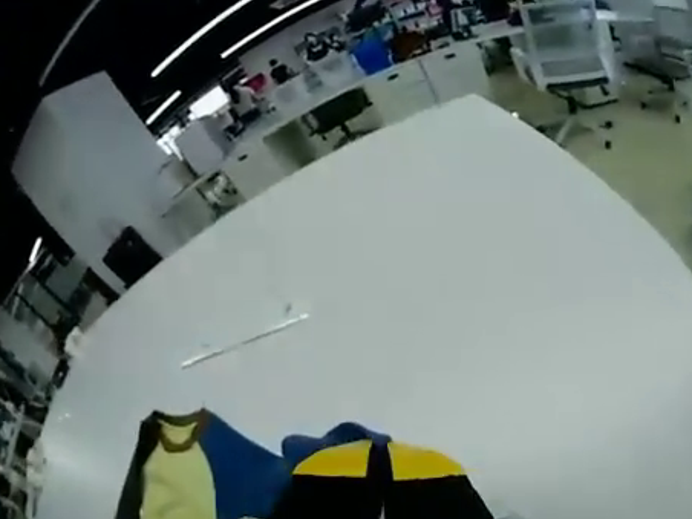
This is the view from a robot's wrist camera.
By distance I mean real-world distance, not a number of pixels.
A straight line from the point at (x=104, y=343) to the point at (x=245, y=118) would be 4.03 m long.
A straight line from the point at (x=161, y=120) to the point at (x=146, y=132) would be 3.63 m long.
A straight line from the point at (x=340, y=460) to the point at (x=593, y=114) would be 2.77 m long.
The camera sees the point at (x=340, y=460) at a depth of 0.09 m.
The camera is separated from the point at (x=132, y=283) by 2.50 m.
